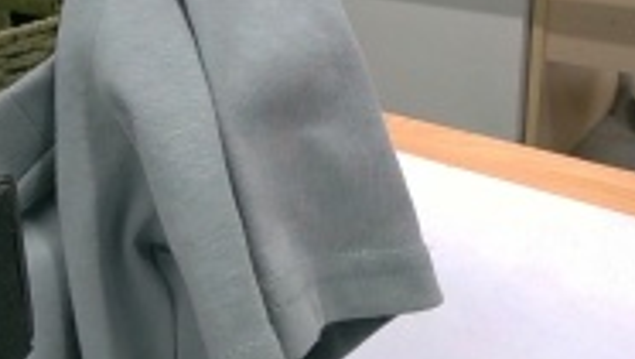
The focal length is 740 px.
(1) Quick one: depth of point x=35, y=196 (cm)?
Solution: About 20.5 centimetres
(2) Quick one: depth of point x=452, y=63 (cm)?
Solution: About 161.9 centimetres
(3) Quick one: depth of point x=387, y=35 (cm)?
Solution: About 168.4 centimetres
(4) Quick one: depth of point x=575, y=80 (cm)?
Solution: About 172.6 centimetres
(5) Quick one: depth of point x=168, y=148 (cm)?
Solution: About 15.5 centimetres
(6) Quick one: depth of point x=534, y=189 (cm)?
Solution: About 47.0 centimetres
